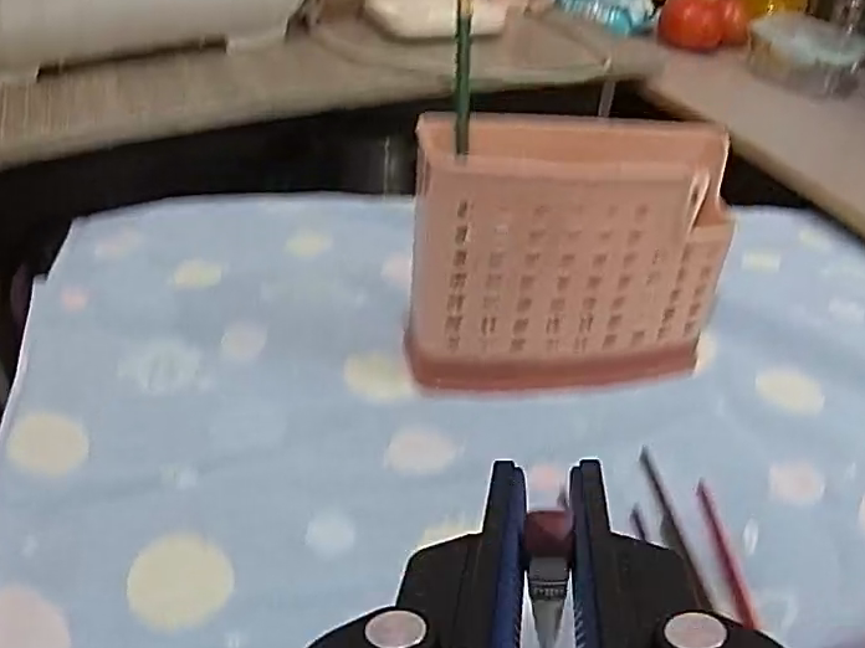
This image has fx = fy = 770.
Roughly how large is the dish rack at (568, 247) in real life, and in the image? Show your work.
Physical size ≈ 15.8 cm
Edges: (565, 386), (578, 119)
Apparent size = sqrt((578 - 565)^2 + (386 - 119)^2) = 267 px
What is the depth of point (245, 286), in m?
0.492
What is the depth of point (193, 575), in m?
0.305
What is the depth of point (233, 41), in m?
0.696
